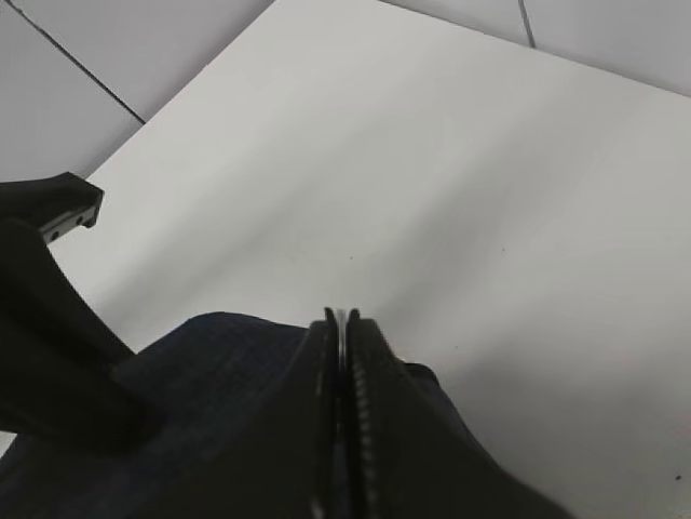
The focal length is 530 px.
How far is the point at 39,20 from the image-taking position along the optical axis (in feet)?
1.916

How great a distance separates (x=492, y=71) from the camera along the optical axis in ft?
1.416

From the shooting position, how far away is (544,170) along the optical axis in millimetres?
358

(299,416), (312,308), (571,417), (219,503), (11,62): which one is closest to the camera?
(219,503)

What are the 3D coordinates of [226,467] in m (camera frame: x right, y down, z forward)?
(-0.015, 0.028, 0.066)

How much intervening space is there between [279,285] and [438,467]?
1.204ft

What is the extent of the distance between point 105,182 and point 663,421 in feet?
2.171

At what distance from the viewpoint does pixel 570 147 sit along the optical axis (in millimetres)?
357

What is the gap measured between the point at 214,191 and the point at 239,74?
0.196m

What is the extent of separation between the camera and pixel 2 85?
1.973 ft

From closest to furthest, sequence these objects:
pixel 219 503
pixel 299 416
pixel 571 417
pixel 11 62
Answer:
1. pixel 219 503
2. pixel 299 416
3. pixel 571 417
4. pixel 11 62

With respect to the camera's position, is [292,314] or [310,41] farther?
[310,41]

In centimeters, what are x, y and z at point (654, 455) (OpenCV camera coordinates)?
(14.0, 9.8, 24.4)

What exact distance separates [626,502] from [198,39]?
66.1 cm

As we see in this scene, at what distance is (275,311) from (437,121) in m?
0.202

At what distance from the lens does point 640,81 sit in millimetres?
355

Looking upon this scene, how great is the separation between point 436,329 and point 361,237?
10.6 cm

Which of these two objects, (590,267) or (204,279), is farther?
(204,279)

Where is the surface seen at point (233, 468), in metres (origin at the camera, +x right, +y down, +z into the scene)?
(-0.014, 0.028, 0.066)

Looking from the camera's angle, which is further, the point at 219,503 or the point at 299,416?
the point at 299,416

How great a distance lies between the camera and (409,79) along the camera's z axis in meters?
0.481

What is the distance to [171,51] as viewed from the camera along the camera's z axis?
0.673 m

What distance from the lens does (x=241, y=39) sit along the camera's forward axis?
71.3 centimetres
